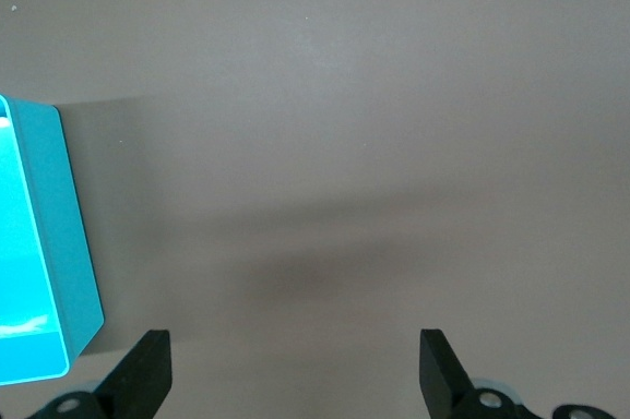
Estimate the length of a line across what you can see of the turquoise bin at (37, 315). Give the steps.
Real size ~ 32.4 cm
Edges: (37, 104), (37, 379)
Size in the image = 379 - 104 = 275 px
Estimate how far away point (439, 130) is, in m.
0.543
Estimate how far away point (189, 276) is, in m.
0.569
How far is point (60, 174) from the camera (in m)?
0.517
